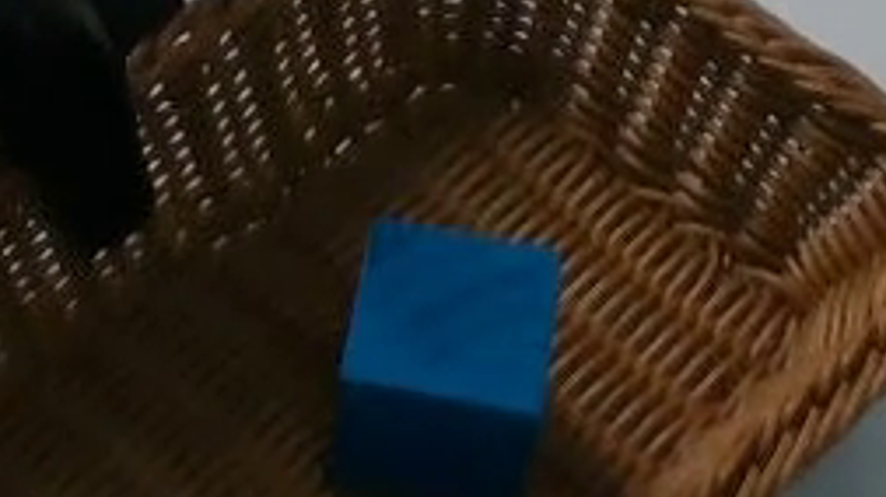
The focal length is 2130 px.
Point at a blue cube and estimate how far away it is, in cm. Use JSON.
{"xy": [453, 323], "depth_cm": 51.6}
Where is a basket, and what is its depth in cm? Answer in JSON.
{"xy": [5, 463], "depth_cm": 55.4}
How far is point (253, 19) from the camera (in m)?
0.575
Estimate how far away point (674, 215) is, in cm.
61.2
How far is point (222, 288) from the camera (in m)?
0.589
